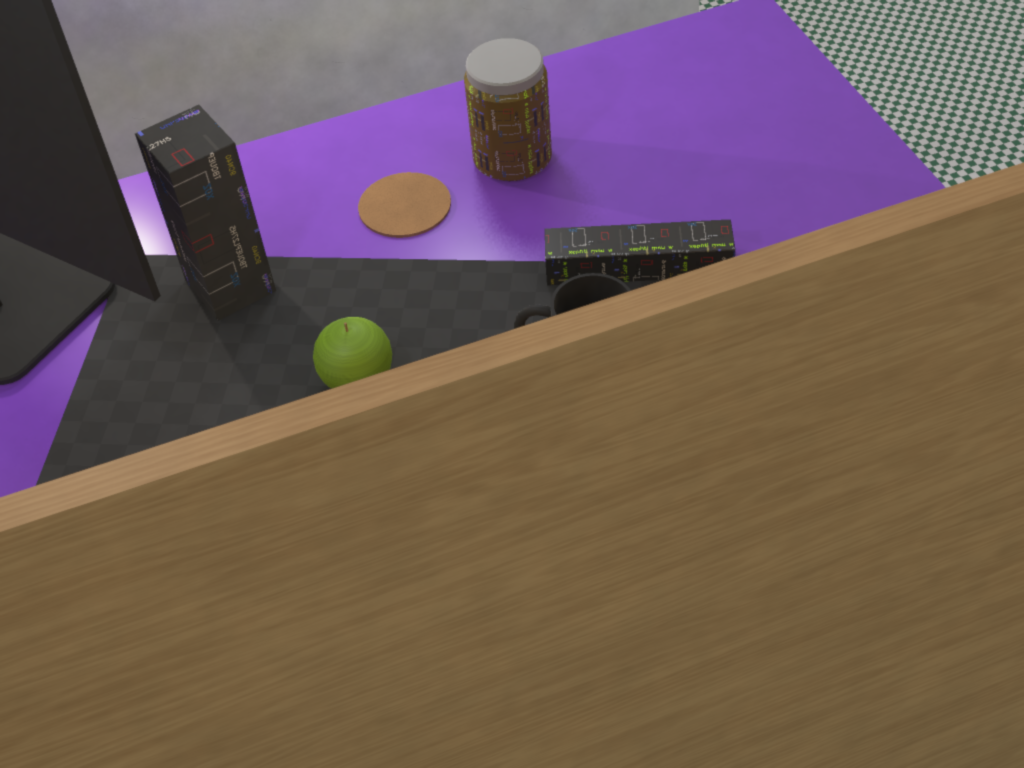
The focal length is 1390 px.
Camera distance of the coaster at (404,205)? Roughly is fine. about 1.5 m
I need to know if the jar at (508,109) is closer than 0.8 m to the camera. no
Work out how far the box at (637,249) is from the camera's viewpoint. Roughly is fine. about 1.4 m
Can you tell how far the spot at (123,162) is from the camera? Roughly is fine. about 1.8 m
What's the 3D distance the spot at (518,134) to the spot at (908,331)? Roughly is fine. about 0.7 m
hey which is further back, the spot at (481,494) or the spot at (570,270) the spot at (570,270)
